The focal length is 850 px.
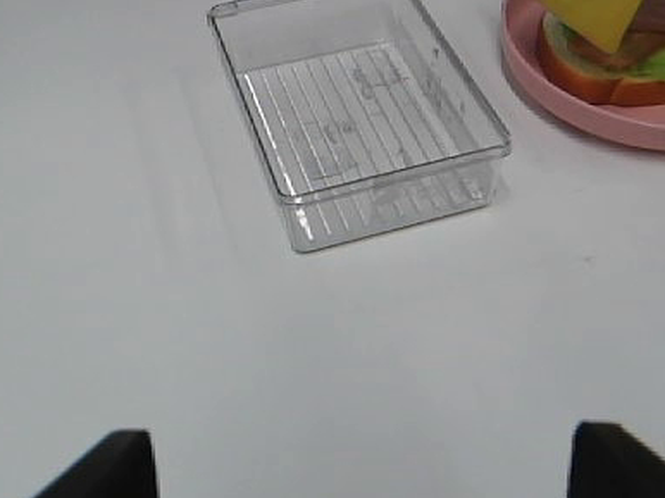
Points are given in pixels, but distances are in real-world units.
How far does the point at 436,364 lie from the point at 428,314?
0.103 ft

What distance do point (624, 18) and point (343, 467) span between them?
0.302 m

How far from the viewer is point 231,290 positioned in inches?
18.21

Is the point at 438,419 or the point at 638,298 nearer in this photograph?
the point at 438,419

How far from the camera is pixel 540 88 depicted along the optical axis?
53.7 cm

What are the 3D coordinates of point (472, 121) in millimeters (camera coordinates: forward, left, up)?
(506, -84, 76)

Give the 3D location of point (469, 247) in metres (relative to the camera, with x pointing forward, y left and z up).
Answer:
(0.476, -0.077, 0.001)

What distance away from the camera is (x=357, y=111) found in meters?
0.559

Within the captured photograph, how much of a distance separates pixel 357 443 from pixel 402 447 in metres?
0.021

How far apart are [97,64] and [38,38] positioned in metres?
0.058

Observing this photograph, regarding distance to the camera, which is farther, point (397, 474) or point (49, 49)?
point (49, 49)

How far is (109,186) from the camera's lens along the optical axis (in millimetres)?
521

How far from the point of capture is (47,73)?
59.8cm

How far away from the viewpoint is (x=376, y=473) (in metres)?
0.386

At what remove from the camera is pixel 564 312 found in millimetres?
442

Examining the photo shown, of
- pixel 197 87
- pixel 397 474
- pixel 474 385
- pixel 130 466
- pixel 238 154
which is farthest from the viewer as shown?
pixel 197 87

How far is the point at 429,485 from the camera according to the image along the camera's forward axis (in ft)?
1.250

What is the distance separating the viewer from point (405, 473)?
0.385 m

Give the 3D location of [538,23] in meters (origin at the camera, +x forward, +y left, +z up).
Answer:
(0.601, -0.146, 0.160)

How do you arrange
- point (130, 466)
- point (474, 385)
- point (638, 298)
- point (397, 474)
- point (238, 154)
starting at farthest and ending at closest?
point (238, 154)
point (638, 298)
point (474, 385)
point (397, 474)
point (130, 466)

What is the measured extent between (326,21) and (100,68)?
16.0 cm

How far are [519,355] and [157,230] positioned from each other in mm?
217

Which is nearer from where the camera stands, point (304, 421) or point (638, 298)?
point (304, 421)
